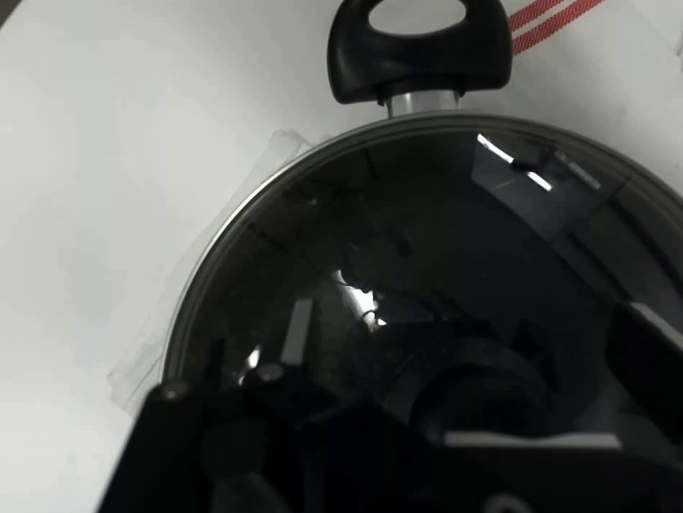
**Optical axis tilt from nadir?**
7 degrees.

